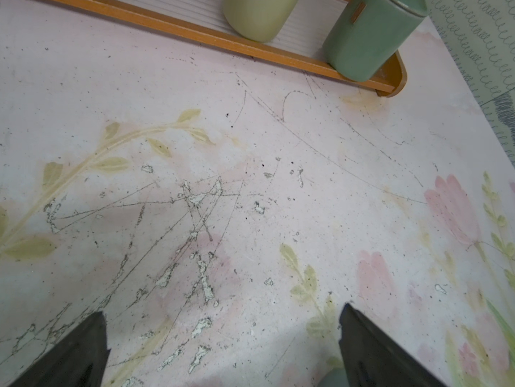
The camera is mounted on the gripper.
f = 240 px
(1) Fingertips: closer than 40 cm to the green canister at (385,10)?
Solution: Yes.
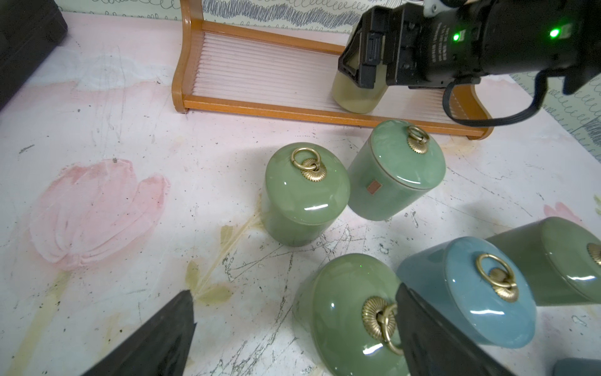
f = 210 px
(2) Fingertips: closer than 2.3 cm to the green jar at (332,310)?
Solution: No.
